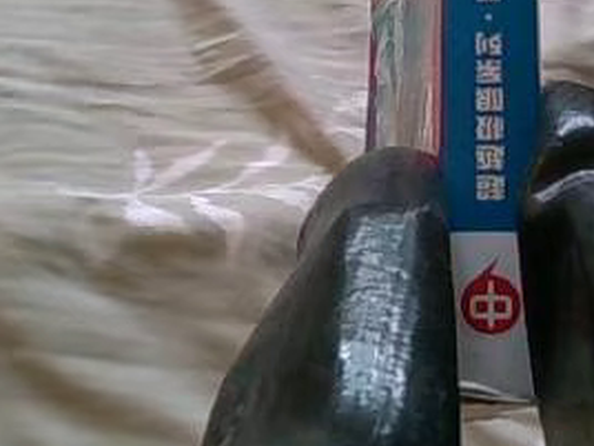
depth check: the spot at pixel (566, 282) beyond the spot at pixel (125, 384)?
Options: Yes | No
No
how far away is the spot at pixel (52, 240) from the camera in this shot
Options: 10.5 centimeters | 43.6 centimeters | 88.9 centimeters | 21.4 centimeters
43.6 centimeters
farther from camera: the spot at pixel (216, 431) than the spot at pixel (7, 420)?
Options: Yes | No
No
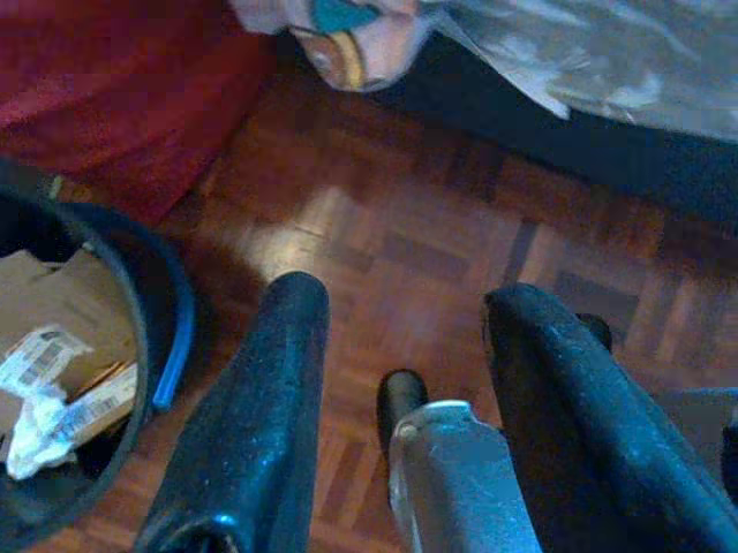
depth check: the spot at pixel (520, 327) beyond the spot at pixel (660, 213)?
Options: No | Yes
No
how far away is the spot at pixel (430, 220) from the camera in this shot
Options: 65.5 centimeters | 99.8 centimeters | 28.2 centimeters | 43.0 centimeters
65.5 centimeters
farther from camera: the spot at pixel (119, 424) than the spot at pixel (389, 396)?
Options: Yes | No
No
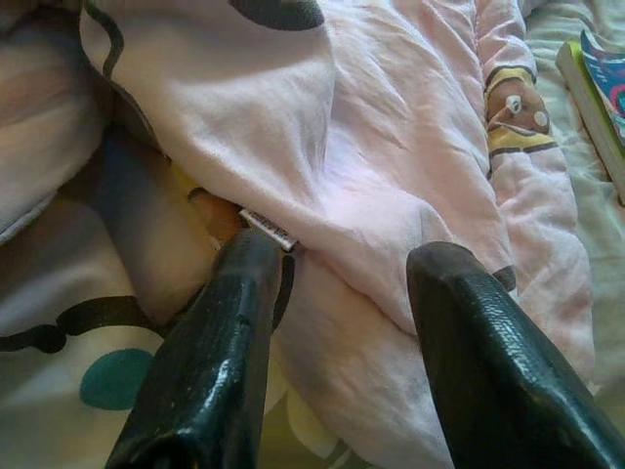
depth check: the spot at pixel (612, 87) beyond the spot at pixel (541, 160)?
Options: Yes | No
Yes
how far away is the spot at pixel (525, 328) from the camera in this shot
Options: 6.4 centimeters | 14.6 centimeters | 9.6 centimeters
6.4 centimeters
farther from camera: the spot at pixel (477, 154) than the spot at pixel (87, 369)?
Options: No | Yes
Yes
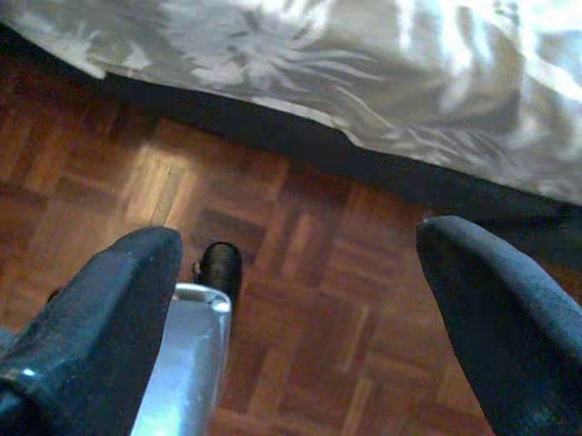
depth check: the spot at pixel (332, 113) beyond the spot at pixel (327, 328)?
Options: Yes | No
No
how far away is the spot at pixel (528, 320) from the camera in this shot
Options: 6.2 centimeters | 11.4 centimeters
6.2 centimeters
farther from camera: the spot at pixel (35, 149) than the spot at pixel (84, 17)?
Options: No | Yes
Yes
